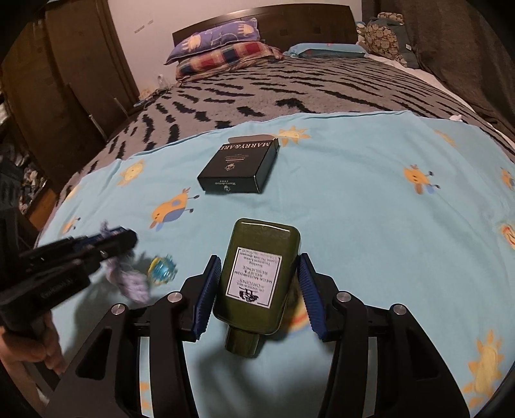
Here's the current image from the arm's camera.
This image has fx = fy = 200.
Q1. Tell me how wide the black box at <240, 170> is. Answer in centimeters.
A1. 7.9

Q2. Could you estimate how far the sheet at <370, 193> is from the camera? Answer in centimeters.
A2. 16.3

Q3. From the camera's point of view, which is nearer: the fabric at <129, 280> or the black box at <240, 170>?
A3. fabric

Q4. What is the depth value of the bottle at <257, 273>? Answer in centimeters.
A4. 10.3

